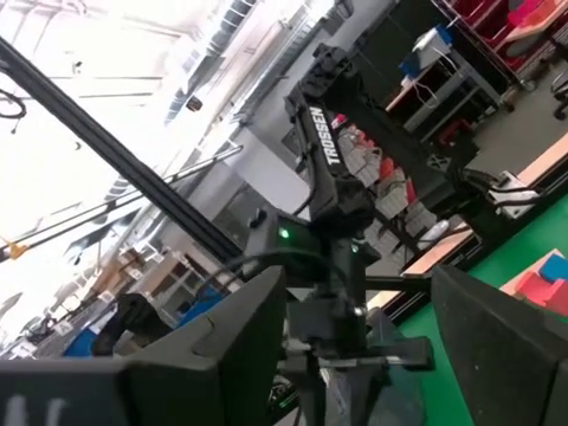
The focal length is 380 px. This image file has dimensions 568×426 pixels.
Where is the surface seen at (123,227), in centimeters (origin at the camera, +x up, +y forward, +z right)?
(-17.2, 463.1, -183.9)

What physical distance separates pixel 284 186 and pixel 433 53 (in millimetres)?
2388

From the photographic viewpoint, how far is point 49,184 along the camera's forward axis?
373.9 centimetres

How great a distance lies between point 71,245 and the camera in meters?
4.245

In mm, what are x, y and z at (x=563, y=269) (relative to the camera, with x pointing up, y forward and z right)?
(-63, 401, 314)

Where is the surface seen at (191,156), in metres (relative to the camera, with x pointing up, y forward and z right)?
(0.708, 4.983, -1.153)

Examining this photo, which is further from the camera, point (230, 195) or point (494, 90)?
point (230, 195)

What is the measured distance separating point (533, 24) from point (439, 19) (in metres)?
1.947

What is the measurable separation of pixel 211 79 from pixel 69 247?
2.446 meters

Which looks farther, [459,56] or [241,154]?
[241,154]

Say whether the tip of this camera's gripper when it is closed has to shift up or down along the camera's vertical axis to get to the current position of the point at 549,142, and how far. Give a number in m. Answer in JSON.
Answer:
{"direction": "up", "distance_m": 0.489}

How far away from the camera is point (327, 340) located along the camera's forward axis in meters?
0.339

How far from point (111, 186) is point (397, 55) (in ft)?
10.841

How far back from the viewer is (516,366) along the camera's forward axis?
0.208ft

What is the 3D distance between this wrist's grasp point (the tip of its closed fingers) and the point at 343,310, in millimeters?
221

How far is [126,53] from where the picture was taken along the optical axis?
365.3 centimetres

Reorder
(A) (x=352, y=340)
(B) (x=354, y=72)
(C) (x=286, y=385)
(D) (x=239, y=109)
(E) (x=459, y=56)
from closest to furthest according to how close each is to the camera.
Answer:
(A) (x=352, y=340)
(B) (x=354, y=72)
(C) (x=286, y=385)
(E) (x=459, y=56)
(D) (x=239, y=109)

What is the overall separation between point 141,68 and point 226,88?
43.20 inches

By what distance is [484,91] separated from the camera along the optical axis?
11.590ft

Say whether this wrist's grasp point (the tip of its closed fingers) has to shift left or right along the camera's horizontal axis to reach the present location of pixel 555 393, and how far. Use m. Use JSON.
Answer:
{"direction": "right", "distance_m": 0.020}

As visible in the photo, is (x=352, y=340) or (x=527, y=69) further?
(x=527, y=69)

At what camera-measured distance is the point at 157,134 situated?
4.729 meters

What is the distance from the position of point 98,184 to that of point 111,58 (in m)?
1.345

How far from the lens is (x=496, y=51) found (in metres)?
3.428

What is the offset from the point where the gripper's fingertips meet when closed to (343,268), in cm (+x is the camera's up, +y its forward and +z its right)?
(-3.7, 28.1, 4.1)

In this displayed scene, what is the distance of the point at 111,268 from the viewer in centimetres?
363.8

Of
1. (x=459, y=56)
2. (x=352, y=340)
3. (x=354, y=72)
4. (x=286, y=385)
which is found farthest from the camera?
(x=459, y=56)
